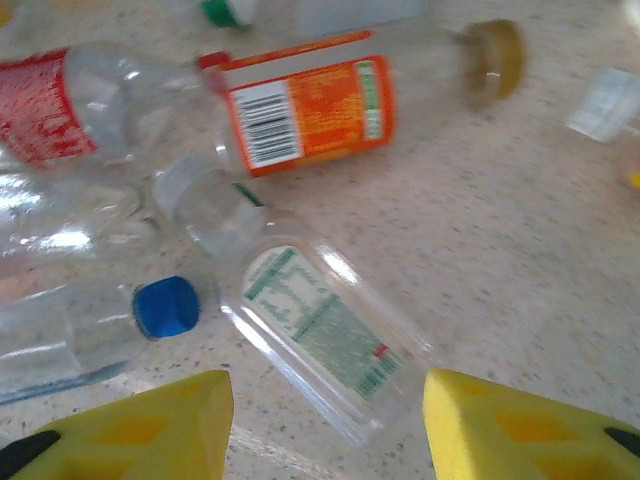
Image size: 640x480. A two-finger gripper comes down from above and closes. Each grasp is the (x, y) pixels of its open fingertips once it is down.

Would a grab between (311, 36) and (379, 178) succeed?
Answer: Yes

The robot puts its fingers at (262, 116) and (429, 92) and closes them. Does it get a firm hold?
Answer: No

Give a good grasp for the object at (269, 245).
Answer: [[237, 347], [312, 199]]

